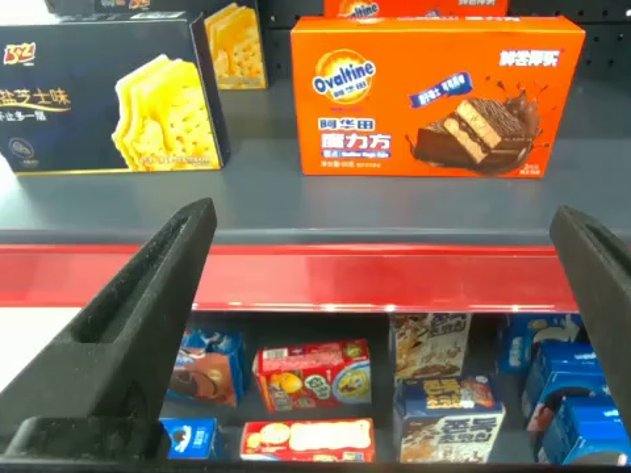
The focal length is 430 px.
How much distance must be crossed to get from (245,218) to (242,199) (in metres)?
0.024

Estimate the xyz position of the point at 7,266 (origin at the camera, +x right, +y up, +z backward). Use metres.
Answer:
(-0.182, -0.018, -0.267)

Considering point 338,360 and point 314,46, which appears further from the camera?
point 338,360

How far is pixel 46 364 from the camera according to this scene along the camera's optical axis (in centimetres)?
7.6

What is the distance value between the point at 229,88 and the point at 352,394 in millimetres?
376

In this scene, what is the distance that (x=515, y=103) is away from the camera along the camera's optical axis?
26.0cm

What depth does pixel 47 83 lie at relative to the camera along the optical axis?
0.960 ft

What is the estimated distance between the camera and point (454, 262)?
0.237m

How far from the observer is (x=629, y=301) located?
3.31 inches

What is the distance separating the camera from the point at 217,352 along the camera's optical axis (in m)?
0.479

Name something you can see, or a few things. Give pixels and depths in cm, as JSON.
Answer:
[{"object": "orange box", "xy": [435, 96], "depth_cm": 26.4}]

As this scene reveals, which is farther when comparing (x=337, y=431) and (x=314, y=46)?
(x=337, y=431)

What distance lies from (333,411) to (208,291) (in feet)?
1.092

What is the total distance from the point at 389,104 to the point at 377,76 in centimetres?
1.9

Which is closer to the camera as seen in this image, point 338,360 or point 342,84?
point 342,84

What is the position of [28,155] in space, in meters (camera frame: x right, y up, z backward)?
(-0.204, 0.058, -0.322)

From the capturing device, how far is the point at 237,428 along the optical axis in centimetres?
50.6

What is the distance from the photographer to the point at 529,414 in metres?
0.505
